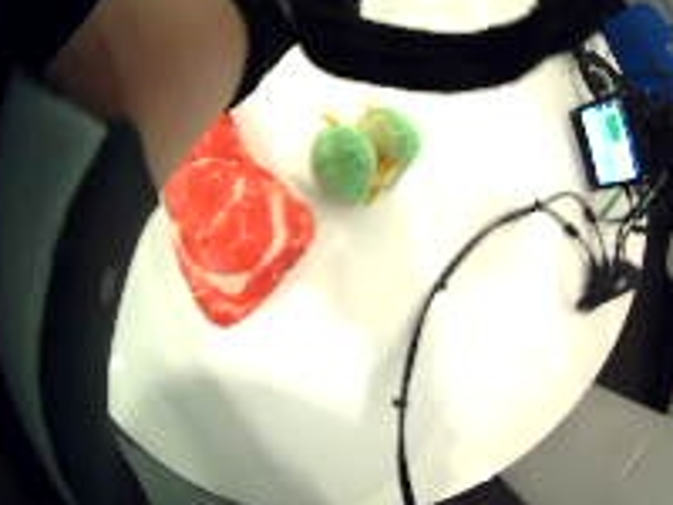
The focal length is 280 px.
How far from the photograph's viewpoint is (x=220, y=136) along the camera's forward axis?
22.7 centimetres

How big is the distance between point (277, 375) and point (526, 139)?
40.2 centimetres

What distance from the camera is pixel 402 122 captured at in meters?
0.208

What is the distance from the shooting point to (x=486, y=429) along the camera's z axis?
0.284 meters

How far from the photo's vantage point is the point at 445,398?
10.99 inches

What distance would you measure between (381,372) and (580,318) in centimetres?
29.6

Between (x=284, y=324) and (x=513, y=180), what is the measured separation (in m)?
0.301

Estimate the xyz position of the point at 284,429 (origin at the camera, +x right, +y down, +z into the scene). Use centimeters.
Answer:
(-7.4, 20.4, 28.4)

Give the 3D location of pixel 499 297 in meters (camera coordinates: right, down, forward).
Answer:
(0.182, 0.058, 0.276)

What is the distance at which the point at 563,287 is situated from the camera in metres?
0.278

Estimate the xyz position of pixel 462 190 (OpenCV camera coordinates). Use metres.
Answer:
(0.133, -0.066, 0.266)

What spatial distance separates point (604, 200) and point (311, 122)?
43.2cm

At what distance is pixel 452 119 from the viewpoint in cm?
26.1

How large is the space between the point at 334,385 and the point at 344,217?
17.5cm

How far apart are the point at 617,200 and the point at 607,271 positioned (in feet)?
0.443

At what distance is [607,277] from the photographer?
0.251 m

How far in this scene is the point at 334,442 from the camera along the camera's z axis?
0.284 m

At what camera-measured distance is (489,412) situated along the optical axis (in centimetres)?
28.3
